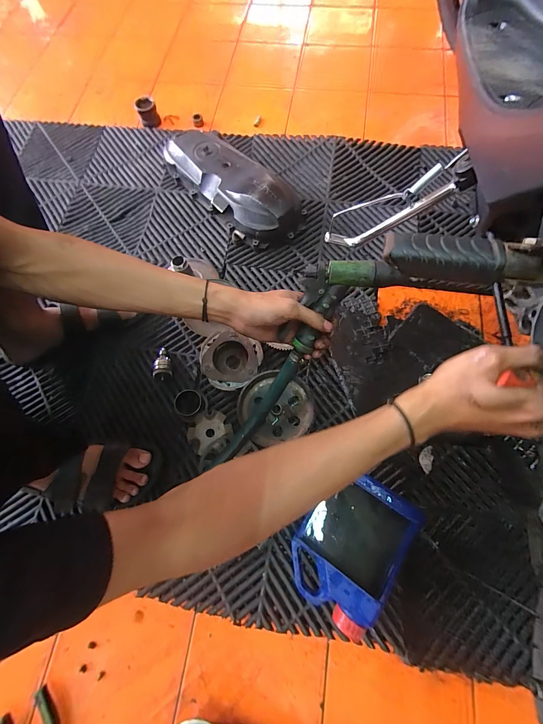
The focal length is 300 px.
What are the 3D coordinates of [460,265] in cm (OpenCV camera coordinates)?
(13.2, -6.7, 21.2)

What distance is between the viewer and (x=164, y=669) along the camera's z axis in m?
0.43

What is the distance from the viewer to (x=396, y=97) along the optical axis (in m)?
0.77

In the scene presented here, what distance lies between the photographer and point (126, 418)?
550mm

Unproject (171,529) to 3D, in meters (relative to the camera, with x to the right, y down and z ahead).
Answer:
(-0.079, 0.132, 0.239)

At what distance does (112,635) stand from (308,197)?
2.908 ft

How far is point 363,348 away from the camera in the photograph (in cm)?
57.6

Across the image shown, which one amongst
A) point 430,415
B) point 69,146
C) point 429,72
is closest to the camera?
point 430,415

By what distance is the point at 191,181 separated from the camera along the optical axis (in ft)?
2.21

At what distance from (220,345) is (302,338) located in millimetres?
216

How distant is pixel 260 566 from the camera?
0.47 meters

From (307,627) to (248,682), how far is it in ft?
0.35

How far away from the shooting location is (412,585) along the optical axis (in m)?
0.45

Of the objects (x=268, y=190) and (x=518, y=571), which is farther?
(x=268, y=190)

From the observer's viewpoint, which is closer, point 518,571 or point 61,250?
point 61,250

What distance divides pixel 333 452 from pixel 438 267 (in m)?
0.17

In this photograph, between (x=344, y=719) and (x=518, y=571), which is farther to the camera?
(x=518, y=571)

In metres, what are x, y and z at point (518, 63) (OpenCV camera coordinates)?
(0.329, -0.399, 0.404)

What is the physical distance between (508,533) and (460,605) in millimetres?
132

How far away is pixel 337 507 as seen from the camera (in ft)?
1.54

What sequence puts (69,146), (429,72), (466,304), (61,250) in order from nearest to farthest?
(61,250) → (466,304) → (69,146) → (429,72)

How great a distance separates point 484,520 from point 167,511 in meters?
0.50

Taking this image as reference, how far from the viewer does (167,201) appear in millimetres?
720
